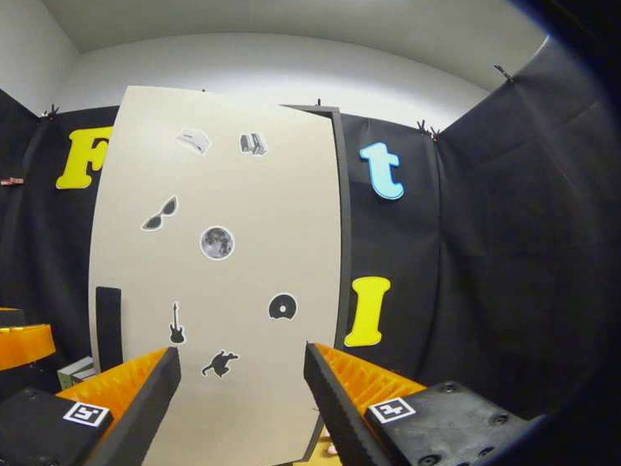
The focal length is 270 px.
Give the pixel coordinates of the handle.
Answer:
(108, 328)

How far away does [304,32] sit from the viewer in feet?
4.314

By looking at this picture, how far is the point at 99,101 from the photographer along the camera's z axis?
87.9 centimetres

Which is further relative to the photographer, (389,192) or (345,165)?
(389,192)

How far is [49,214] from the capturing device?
0.627 m

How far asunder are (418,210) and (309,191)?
0.788 m

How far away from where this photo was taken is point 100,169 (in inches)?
28.29

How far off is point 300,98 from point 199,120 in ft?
3.237

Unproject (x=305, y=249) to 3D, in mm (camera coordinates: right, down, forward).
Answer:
(-7, 27, 385)

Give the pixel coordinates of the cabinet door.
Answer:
(235, 272)

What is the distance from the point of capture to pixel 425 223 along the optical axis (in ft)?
3.436

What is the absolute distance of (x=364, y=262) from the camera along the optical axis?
944mm

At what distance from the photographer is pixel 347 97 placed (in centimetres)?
121.3

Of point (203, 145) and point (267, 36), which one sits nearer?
point (203, 145)

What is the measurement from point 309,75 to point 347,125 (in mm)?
495

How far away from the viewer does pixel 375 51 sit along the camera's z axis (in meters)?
1.422

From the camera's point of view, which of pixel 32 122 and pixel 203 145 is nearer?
pixel 203 145

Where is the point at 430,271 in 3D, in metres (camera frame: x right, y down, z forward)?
(0.509, 0.174, 1.025)

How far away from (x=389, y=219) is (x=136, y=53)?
1714mm
